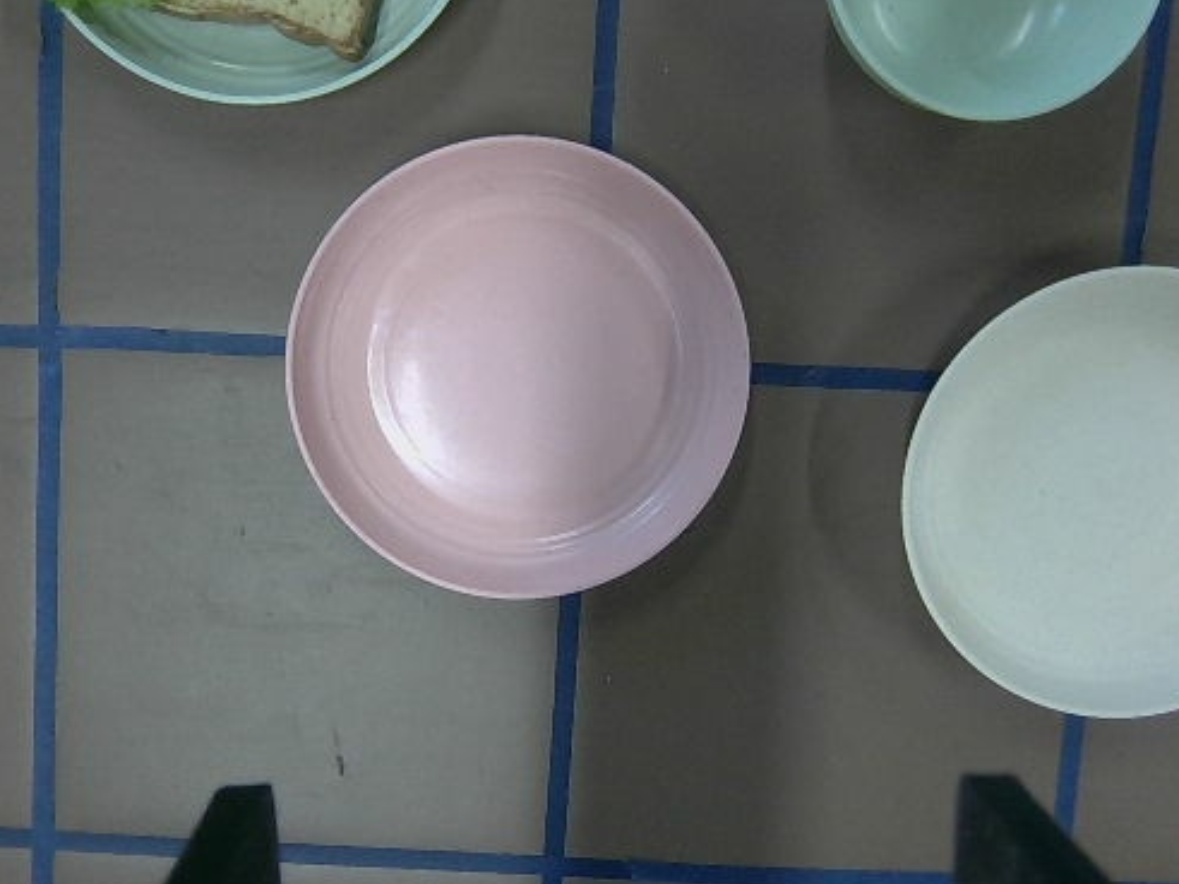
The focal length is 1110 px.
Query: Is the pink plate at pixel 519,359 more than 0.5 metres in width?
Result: No
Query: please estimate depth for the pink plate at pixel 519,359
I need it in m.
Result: It's 0.499 metres away.
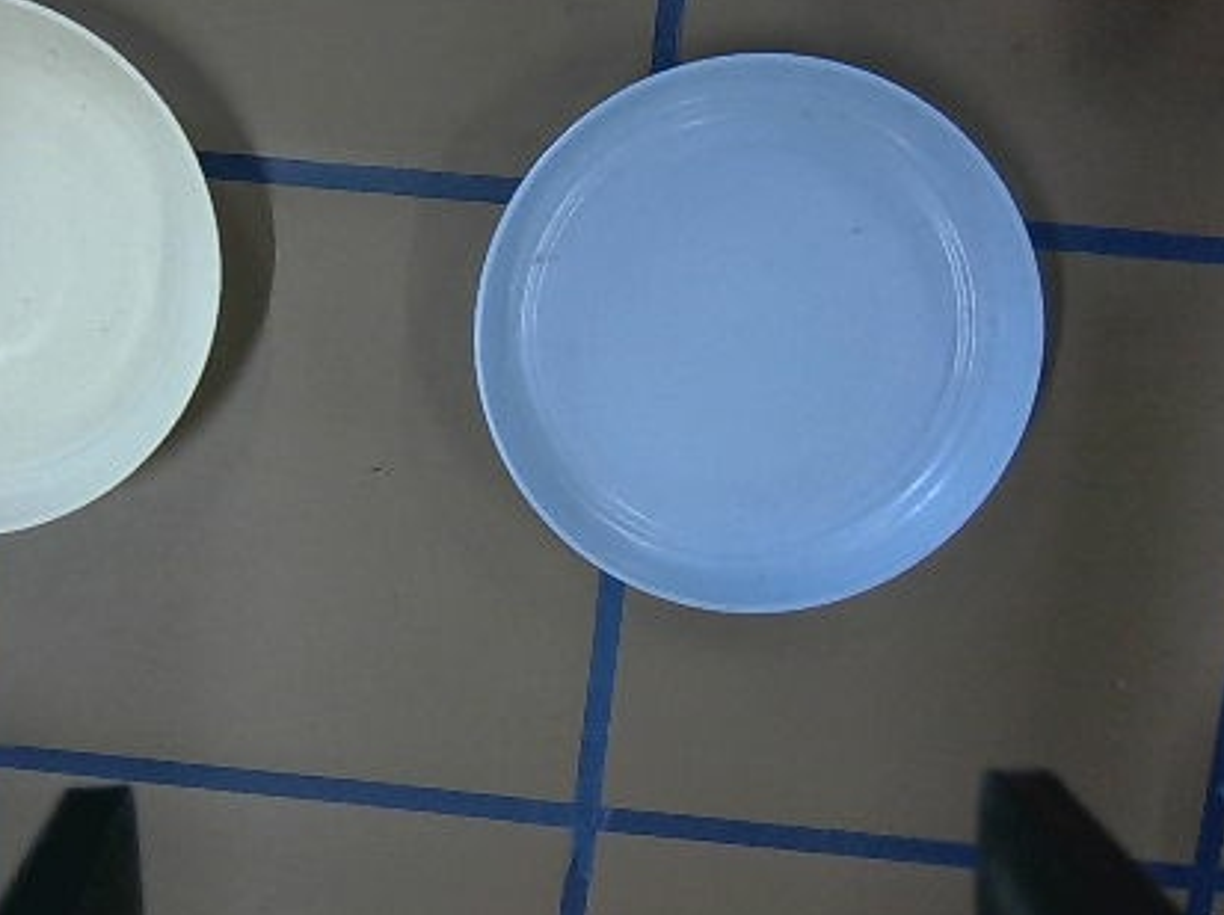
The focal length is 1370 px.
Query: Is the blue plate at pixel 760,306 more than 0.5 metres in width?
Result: No
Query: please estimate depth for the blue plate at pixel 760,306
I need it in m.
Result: It's 0.509 metres away.
